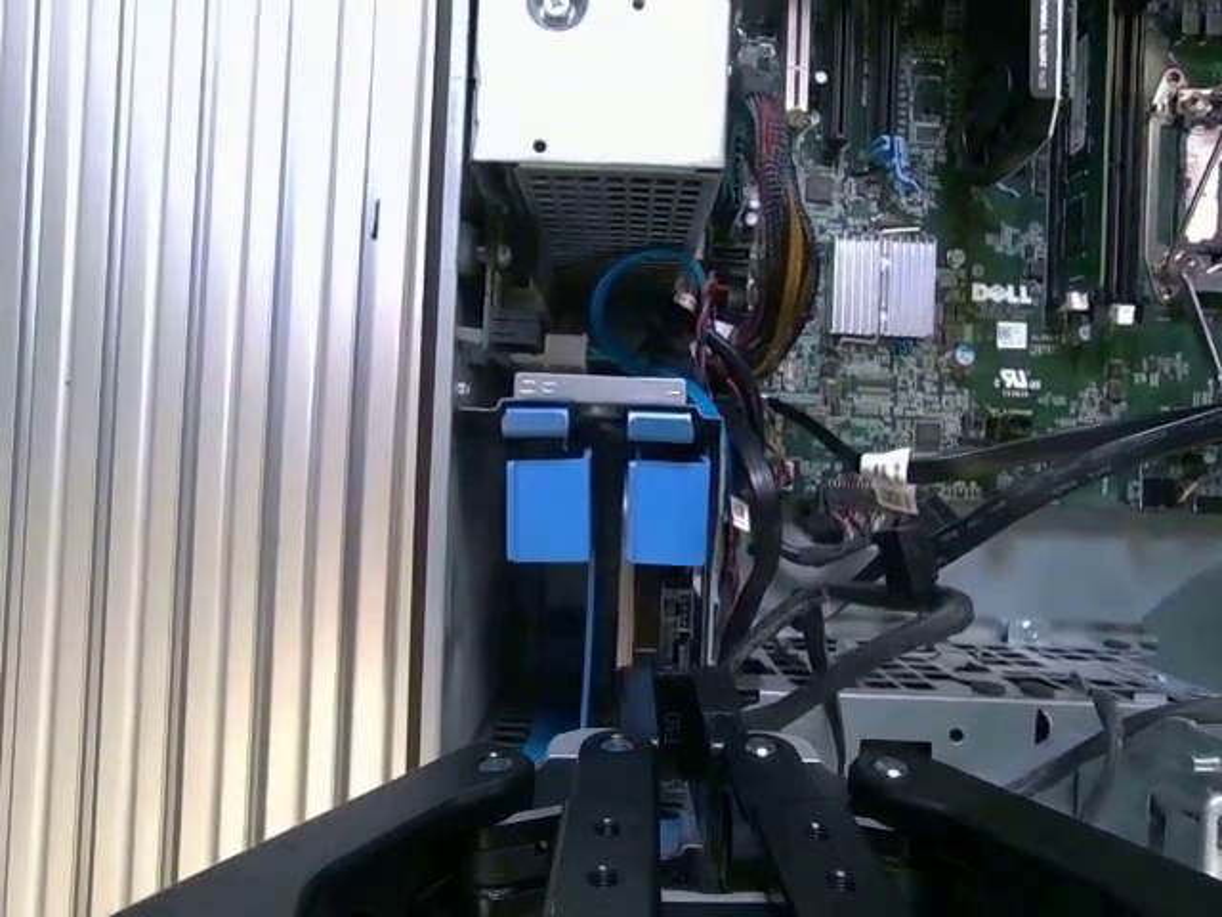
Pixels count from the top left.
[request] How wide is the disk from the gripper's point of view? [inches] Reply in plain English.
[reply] The width across the disk works out to 0.8 in.
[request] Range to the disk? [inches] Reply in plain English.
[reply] From the viewpoint of this photo, the disk is 7.6 in away.
